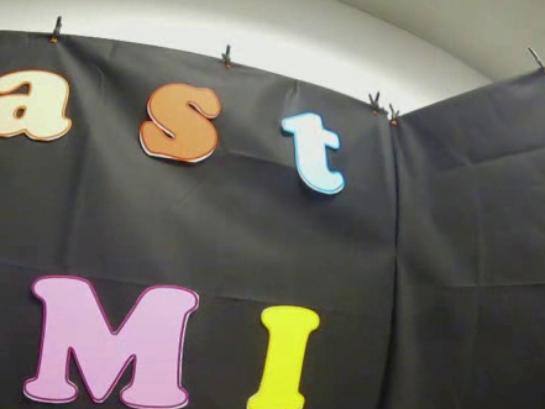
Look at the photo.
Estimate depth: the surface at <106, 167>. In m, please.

It's about 0.872 meters away.

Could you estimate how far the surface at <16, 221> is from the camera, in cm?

Looks like 73.4 centimeters.

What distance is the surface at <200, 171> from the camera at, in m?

Approximately 0.981 meters.

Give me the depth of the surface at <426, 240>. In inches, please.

Its depth is about 45.2 inches.

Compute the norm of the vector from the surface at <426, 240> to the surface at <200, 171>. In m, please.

About 0.687 meters, straight-line.

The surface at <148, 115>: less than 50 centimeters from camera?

No

